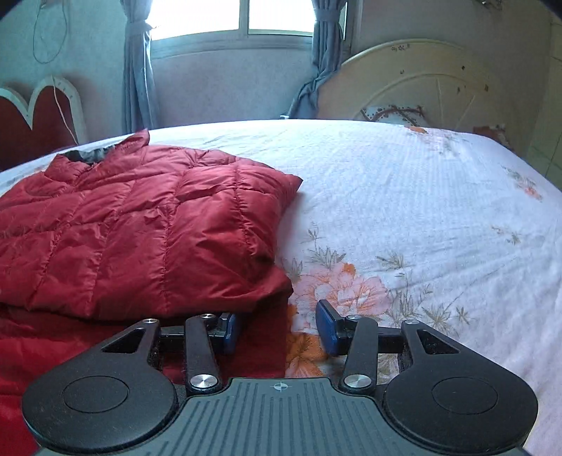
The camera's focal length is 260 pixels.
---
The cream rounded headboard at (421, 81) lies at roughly 1075 mm from the camera.
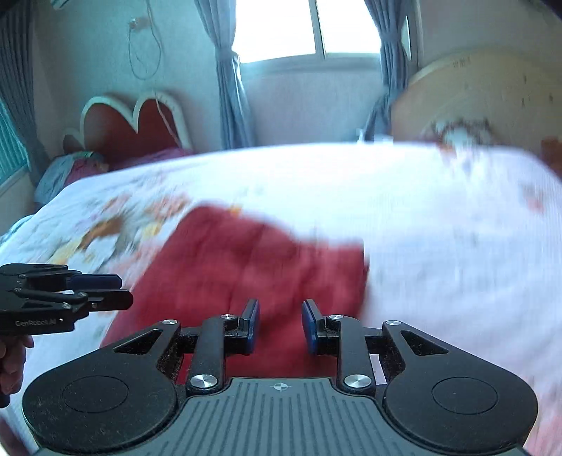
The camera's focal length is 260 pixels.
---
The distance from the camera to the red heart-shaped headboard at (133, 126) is 1452 mm.
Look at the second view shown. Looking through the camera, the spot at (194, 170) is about 634 mm away.
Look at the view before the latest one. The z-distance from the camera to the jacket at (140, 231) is 168 mm.
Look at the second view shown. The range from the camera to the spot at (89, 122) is 1429 mm.
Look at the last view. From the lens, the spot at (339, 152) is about 582 mm away.
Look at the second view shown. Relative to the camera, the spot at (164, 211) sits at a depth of 489 mm.
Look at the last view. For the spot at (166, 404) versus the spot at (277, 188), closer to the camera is the spot at (166, 404).
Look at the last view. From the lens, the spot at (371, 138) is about 1251 mm away.
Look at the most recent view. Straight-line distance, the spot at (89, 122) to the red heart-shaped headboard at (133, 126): 469 mm.
